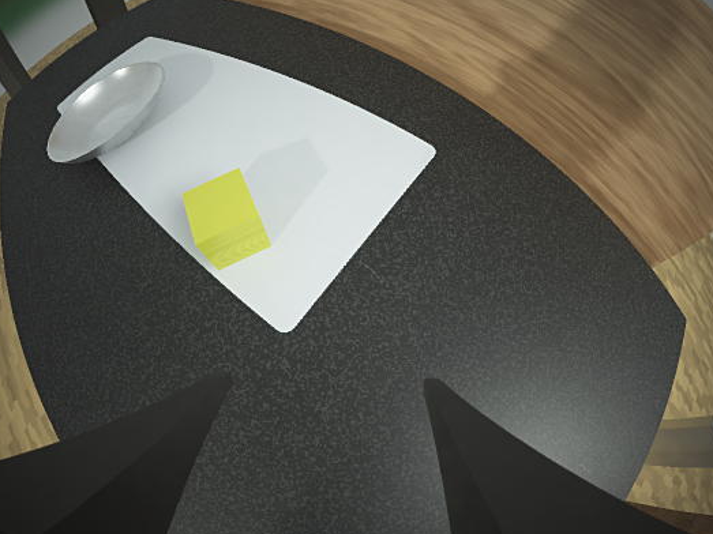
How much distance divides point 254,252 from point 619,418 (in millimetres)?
359

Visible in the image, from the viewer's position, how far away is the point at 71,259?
8.26 inches

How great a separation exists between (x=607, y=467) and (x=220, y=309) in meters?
0.363

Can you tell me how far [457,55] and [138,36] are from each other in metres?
0.621

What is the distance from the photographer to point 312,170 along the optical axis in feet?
0.841

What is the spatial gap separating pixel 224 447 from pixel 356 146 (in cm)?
27.0

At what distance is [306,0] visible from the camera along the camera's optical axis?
1.759 feet

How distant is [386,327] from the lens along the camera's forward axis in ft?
0.696

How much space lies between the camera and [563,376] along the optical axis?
0.671 feet

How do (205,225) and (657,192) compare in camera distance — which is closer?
(205,225)

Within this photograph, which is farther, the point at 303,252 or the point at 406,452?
the point at 303,252

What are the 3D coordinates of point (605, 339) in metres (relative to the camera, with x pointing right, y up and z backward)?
(0.235, -0.067, -0.218)

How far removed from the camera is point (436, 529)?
15.7 centimetres

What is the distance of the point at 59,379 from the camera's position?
0.168 m

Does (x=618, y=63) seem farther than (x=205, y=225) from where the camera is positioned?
Yes

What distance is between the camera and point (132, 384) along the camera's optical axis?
17.9 cm

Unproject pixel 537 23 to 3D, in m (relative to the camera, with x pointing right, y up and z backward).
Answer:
(0.266, 0.353, -0.295)

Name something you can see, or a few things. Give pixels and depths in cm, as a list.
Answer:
- bowl (107, 113): 27.9 cm
- block (225, 220): 18.2 cm
